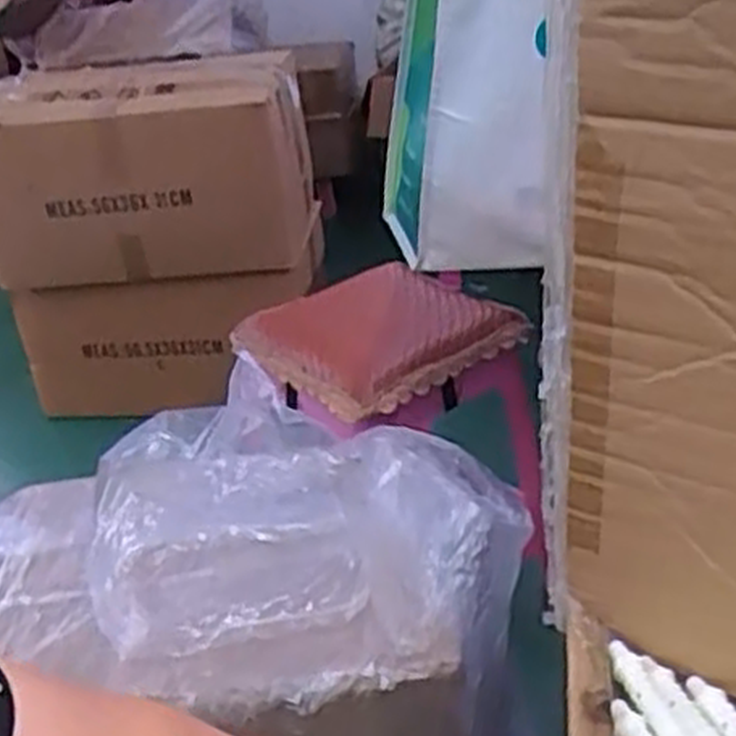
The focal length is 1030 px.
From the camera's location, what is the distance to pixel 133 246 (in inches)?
74.15

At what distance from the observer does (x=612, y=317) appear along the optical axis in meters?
0.440

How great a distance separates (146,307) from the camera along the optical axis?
1969mm

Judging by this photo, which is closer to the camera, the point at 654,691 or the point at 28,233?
the point at 654,691

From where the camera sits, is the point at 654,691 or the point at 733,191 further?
the point at 654,691

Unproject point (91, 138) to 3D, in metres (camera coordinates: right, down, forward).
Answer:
(-0.481, -0.399, 1.786)

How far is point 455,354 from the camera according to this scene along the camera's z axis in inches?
48.86

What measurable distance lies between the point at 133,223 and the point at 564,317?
151.1 centimetres

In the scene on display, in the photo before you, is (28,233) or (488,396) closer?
(488,396)

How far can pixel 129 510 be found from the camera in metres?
0.908

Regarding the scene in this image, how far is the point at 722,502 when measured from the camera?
1.499ft

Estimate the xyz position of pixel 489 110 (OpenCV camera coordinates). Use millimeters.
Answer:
(84, -178, 709)

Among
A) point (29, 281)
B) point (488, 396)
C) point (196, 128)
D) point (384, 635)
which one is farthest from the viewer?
point (29, 281)

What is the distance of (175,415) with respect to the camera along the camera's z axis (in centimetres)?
117.1

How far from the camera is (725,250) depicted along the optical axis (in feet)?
1.305

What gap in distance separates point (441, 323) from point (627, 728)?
33.97 inches

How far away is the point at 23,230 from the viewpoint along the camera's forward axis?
1895 mm

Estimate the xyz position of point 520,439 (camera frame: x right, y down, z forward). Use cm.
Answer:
(19.4, 9.1, 131.1)

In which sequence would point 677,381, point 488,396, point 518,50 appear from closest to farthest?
point 677,381
point 518,50
point 488,396

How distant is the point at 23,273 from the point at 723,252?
5.738ft

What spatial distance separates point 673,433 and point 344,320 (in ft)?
3.088

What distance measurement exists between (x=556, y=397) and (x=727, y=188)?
0.445ft

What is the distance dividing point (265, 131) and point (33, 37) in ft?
3.405
